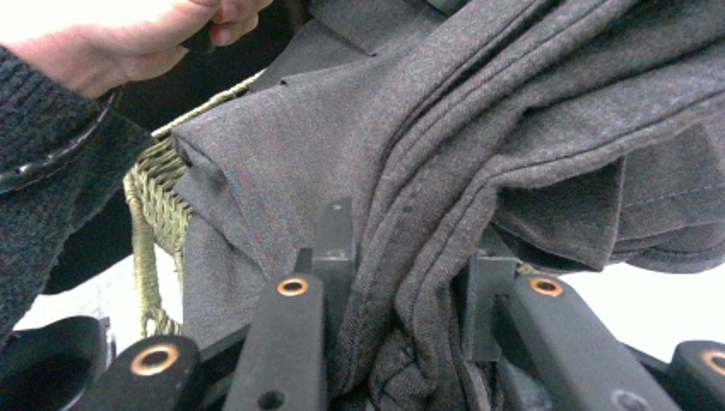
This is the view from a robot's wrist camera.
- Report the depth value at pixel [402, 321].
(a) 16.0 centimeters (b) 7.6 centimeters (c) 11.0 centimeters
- b
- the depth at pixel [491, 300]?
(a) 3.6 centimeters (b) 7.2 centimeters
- b
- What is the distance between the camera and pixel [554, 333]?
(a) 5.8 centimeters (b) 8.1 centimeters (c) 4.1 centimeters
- a
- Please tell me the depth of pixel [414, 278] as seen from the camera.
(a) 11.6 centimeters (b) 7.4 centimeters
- b
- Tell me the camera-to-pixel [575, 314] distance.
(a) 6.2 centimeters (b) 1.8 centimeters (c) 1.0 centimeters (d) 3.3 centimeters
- a
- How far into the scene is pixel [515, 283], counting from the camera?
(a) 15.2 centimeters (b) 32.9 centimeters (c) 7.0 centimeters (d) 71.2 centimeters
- c
